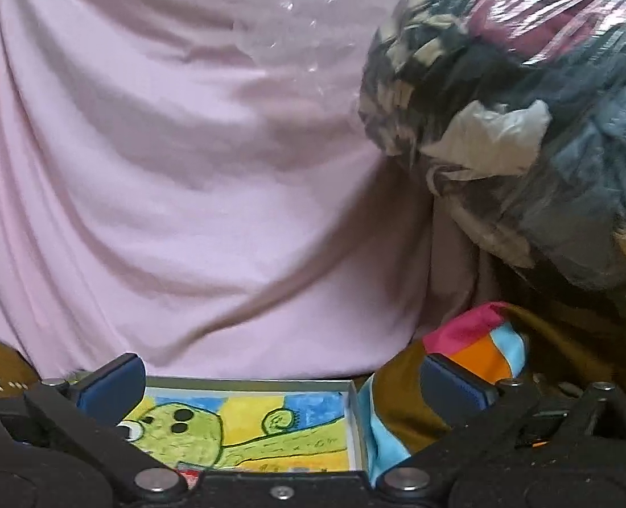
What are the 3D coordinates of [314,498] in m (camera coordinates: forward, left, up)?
(0.054, -0.001, -0.035)

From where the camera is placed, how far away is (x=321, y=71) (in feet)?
1.776

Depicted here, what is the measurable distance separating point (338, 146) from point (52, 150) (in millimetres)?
384

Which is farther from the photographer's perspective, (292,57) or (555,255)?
(292,57)

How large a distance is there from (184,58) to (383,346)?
0.470m

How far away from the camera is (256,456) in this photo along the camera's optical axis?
0.371 meters

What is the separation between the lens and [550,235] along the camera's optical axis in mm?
319

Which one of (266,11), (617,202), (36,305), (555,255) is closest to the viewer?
(617,202)

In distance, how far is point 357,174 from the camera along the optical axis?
20.93 inches

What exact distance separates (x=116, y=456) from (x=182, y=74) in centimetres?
56.9

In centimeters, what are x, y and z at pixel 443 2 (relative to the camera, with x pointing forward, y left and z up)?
(29.9, -11.2, 20.9)

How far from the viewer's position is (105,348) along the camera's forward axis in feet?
1.509

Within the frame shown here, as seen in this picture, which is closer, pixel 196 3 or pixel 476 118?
pixel 476 118

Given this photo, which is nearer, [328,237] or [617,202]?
[617,202]

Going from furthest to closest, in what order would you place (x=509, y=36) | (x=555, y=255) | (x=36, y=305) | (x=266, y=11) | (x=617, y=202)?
(x=266, y=11), (x=36, y=305), (x=555, y=255), (x=509, y=36), (x=617, y=202)

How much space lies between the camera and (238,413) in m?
0.436

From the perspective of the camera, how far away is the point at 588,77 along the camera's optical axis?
0.837 feet

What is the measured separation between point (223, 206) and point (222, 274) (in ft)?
0.293

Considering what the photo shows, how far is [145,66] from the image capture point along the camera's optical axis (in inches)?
20.36

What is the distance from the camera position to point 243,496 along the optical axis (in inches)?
2.08

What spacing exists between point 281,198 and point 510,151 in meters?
0.300

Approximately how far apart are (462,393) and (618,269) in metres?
0.265

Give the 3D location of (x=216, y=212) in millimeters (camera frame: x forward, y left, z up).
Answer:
(517, 119, 52)
